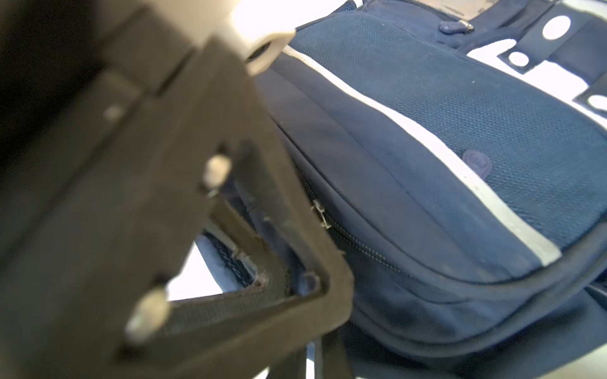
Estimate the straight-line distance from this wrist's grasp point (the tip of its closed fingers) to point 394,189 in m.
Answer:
0.07

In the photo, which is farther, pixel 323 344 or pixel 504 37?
pixel 504 37

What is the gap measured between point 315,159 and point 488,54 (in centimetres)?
16.2

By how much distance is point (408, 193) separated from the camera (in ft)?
0.34

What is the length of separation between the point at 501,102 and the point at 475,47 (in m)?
0.08

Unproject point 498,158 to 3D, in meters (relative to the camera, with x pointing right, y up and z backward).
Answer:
(0.094, 0.012, -0.106)

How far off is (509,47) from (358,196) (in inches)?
6.97

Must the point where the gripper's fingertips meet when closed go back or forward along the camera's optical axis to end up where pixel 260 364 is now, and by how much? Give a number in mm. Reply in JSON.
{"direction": "back", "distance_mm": 41}

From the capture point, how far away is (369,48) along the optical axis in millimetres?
170

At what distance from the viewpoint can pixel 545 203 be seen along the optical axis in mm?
91

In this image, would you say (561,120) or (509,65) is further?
(509,65)

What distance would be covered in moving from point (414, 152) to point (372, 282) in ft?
0.22

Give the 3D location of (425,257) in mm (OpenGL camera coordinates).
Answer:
(50, -30, -92)

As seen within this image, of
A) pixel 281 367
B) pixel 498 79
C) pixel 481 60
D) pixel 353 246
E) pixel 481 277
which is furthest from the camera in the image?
pixel 481 60

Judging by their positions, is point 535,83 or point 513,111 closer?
point 513,111

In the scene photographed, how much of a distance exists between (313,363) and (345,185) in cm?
7.3

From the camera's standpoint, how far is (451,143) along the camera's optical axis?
0.374 feet

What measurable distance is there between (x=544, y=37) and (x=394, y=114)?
5.69 inches

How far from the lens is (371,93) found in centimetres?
14.5

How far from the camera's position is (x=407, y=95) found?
13.6cm

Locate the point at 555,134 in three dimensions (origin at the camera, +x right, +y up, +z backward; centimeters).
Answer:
(12.6, 2.4, -10.9)

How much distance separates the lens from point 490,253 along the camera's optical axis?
0.09m

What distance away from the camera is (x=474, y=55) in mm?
166

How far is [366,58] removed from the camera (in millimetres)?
164

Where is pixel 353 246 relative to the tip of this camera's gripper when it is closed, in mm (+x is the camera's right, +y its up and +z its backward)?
(24, 20, -16)

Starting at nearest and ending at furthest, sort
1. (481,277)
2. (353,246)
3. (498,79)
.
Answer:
(481,277)
(353,246)
(498,79)
